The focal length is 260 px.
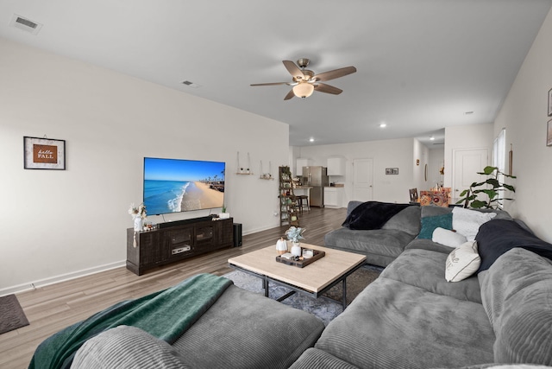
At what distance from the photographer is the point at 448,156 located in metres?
6.81

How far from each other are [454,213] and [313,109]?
10.3ft

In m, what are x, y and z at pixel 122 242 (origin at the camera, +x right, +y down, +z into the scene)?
(-2.15, 0.81, 3.57)

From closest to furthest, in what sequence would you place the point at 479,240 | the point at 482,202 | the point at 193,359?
the point at 193,359 < the point at 479,240 < the point at 482,202

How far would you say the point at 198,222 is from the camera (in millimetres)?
3988

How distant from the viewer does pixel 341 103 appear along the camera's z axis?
4777mm

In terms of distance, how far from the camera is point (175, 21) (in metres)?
2.33

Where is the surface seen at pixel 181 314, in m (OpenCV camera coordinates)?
(-0.55, 0.76, 1.49)

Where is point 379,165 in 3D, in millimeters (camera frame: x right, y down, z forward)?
(3790, -692, 9312)

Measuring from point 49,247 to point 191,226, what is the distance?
1615 millimetres

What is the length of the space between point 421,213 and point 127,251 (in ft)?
13.8

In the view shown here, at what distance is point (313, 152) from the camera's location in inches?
429

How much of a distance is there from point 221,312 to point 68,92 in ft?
10.7

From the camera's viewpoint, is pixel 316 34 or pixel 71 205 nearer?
pixel 316 34

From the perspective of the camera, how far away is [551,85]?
2123 millimetres

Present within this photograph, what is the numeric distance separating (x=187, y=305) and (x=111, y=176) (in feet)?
8.60

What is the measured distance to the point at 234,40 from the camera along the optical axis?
2.62 m

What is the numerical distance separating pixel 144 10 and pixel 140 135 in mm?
1893

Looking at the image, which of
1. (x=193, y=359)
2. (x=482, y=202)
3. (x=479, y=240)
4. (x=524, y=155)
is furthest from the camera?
(x=482, y=202)

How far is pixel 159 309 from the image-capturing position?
1.54 metres

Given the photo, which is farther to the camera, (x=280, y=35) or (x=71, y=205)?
(x=71, y=205)

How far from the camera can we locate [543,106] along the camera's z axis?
7.75 feet

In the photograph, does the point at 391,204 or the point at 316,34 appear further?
the point at 391,204
